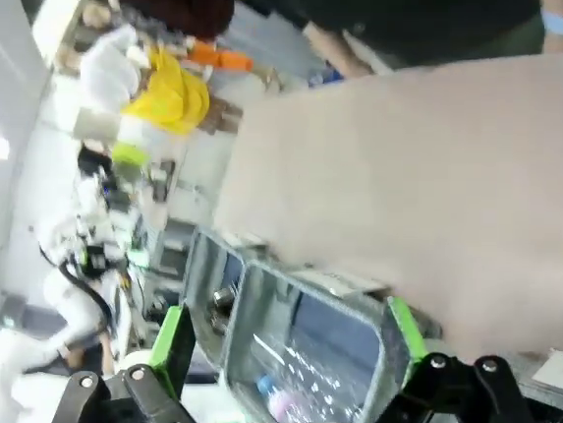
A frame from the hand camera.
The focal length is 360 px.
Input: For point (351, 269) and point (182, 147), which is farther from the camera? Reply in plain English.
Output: Of point (351, 269) and point (182, 147), the one with the larger depth is point (182, 147).
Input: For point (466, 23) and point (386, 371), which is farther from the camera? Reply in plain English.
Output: Of point (466, 23) and point (386, 371), the one with the larger depth is point (466, 23).
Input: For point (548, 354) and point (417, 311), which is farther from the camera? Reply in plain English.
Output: Of point (548, 354) and point (417, 311), the one with the larger depth is point (417, 311).
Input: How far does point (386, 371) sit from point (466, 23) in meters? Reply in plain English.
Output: The Euclidean distance from point (466, 23) to point (386, 371) measures 0.434 metres.
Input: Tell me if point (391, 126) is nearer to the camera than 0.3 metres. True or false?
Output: False
